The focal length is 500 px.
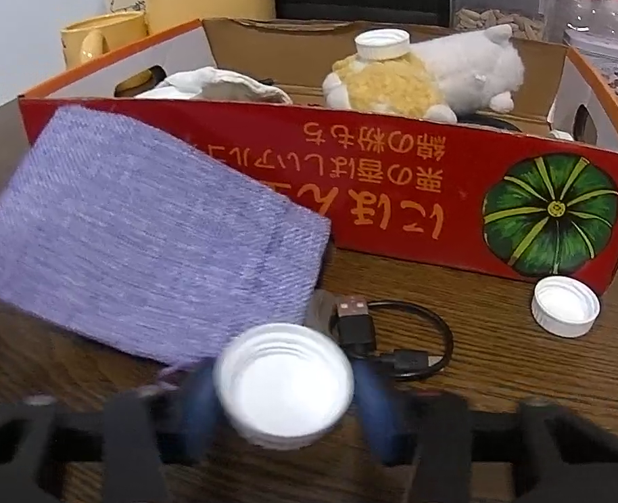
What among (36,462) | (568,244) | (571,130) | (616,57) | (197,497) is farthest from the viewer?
(616,57)

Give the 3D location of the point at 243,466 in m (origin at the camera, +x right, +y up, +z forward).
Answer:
(-0.020, -0.068, 0.147)

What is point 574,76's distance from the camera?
0.311m

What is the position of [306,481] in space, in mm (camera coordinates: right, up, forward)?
(0, -70, 142)

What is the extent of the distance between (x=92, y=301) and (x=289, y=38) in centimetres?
31.5

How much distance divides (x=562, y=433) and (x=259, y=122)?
172 millimetres

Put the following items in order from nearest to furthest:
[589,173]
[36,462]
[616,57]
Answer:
[36,462], [589,173], [616,57]

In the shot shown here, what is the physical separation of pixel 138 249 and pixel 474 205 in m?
0.137

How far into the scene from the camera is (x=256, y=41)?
42.0cm

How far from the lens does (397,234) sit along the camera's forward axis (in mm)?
222

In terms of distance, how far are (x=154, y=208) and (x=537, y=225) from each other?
159mm

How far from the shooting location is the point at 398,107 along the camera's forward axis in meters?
0.219

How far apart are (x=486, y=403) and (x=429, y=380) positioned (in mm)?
23

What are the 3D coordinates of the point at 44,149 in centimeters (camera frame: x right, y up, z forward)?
(-11.9, 4.6, 20.2)

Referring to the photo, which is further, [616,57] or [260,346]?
[616,57]

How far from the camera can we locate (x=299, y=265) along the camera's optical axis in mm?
204

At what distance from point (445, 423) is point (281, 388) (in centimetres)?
6.1

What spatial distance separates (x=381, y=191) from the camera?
0.695ft

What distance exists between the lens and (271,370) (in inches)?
5.46

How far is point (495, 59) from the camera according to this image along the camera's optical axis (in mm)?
259

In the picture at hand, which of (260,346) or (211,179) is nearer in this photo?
(260,346)

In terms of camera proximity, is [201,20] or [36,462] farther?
[201,20]

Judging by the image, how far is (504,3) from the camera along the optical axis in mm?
437
